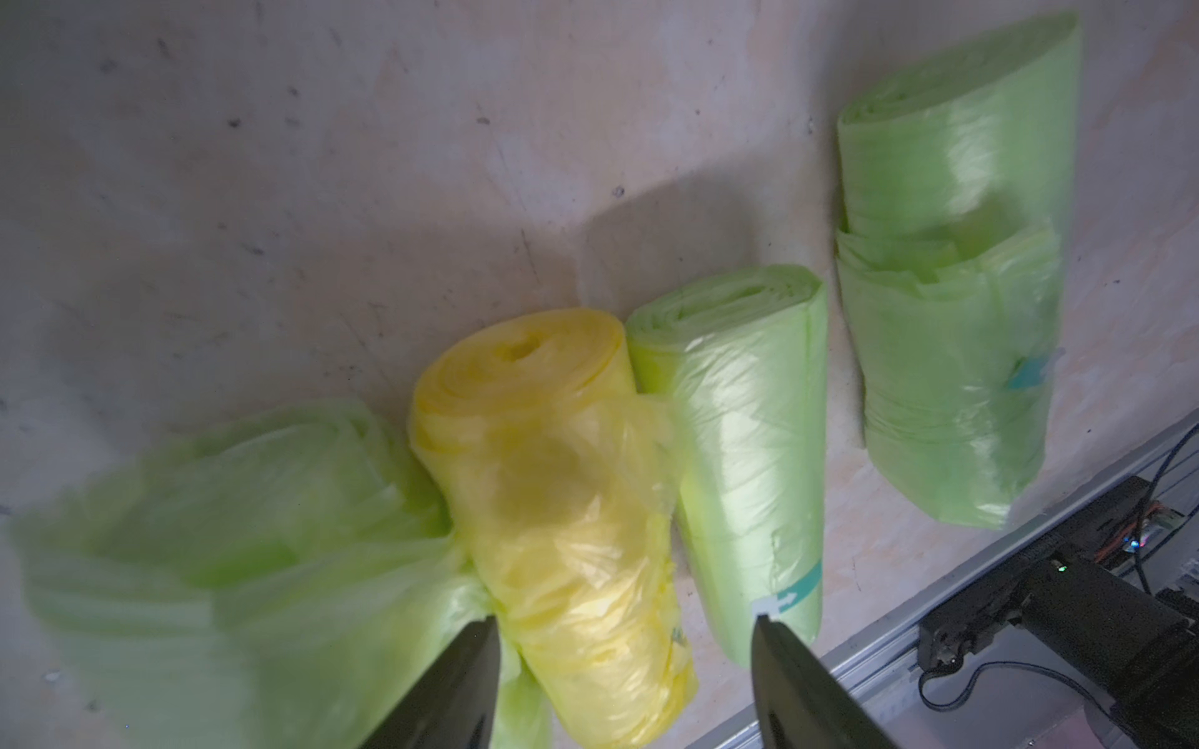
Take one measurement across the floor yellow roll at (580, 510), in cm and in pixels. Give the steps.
Real span ~ 12.1 cm
Edges: (492, 326), (678, 715)
Span in pixels = sqrt((678 - 492)**2 + (715 - 326)**2) = 431 px
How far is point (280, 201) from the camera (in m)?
0.087
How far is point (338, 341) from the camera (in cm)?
10.2
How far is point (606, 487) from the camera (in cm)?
9.2
